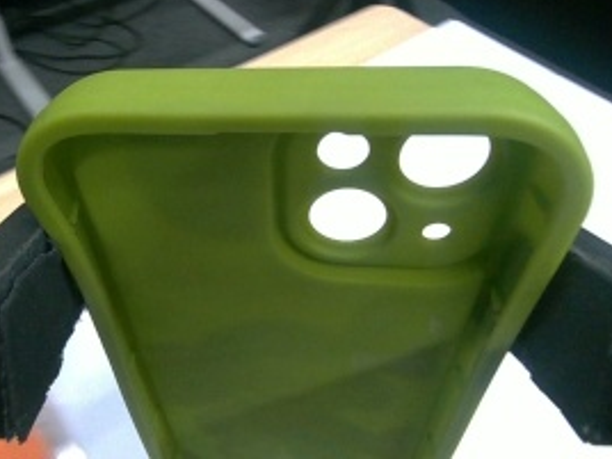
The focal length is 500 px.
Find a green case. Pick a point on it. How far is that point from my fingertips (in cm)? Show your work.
Where the fingertips would meet: pixel (277, 217), depth ≈ 11.4 cm
Green case: pixel (304, 343), depth ≈ 9.4 cm
Ahead = object depth − fingertip depth = 9.4 − 11.4 = -2.0 cm
Right of the fingertips ≈ 0.4 cm
Down from the fingertips ≈ 2.3 cm
Distance = √(ahead² + right² + down²) = √((-2.0)² + 0.4² + 2.3²) = 3.1 cm
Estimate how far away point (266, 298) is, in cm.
8.9
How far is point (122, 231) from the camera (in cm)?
8.3
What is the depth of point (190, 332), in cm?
9.5
